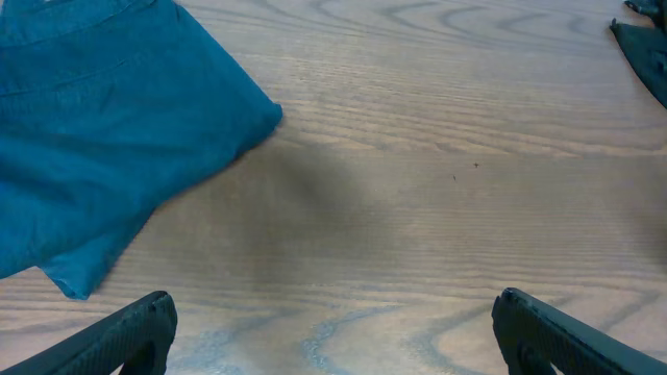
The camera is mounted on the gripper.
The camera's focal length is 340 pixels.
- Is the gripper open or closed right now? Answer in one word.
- Open
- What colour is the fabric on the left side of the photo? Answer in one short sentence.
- The fabric on the left is dark teal blue.
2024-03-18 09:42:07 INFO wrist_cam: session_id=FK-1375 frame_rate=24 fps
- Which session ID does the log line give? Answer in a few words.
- Session ID FK-1375
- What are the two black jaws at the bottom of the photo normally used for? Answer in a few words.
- Grasping and holding objects
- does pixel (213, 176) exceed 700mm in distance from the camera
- no
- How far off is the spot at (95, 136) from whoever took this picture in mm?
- 300mm
